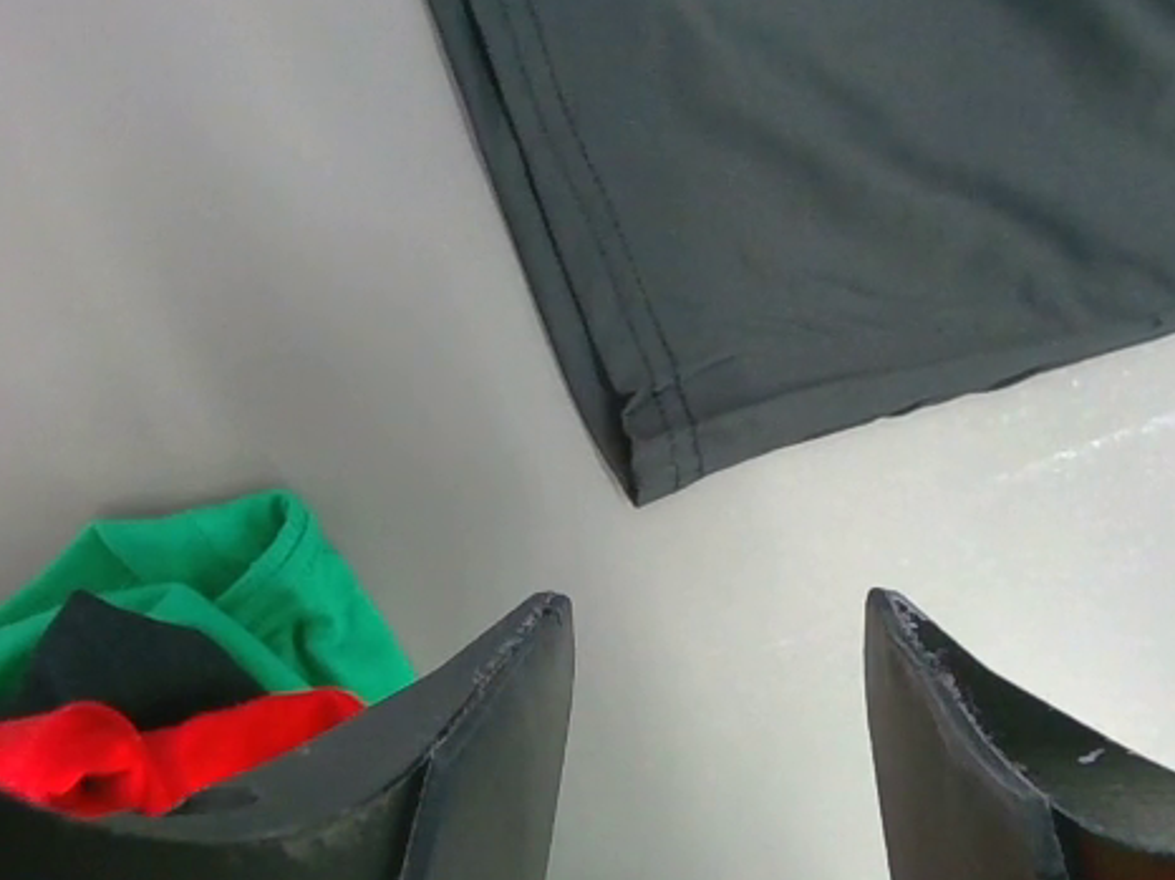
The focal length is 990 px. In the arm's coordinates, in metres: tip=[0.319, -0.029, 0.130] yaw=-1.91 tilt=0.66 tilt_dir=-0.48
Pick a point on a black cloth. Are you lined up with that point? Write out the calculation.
Black cloth: pixel (843, 155)
Going straight down, the gripper lands at: (672, 469)
Offset right in the image ≈ 0.043 m
Offset up in the image ≈ 0.079 m
Image right, in the arm's axes = (cos(yaw), sin(yaw)) = (cos(-1.91), sin(-1.91)) = (-0.333, -0.943)
Image up, in the arm's axes = (-sin(yaw), cos(yaw)) = (0.943, -0.333)
Move = offset right × image right + offset up × image up = 0.043 × (-0.333, -0.943) + 0.079 × (0.943, -0.333) = (0.060, -0.067) m
Target = tip + move = (0.319, -0.029) + (0.060, -0.067) = (0.379, -0.096) m
Distance to move = √(0.060² + (-0.067)²) = 0.090 m
Lined up (within 0.02 m)? 0.090 ≥ 0.02, so no
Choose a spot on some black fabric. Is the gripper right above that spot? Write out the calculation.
Black fabric: pixel (132, 664)
Going straight down, the gripper lands at: (672, 469)
Offset right in the image ≈ -0.114 m
Offset up in the image ≈ -0.026 m
Image right, in the arm's axes = (cos(yaw), sin(yaw)) = (cos(-1.91), sin(-1.91)) = (-0.333, -0.943)
Image up, in the arm's axes = (-sin(yaw), cos(yaw)) = (0.943, -0.333)
Move = offset right × image right + offset up × image up = -0.114 × (-0.333, -0.943) + (-0.026) × (0.943, -0.333) = (0.013, 0.116) m
Target = tip + move = (0.319, -0.029) + (0.013, 0.116) = (0.332, 0.087) m
Distance to move = √(0.013² + 0.116²) = 0.117 m
Lined up (within 0.02 m)? 0.117 ≥ 0.02, so no
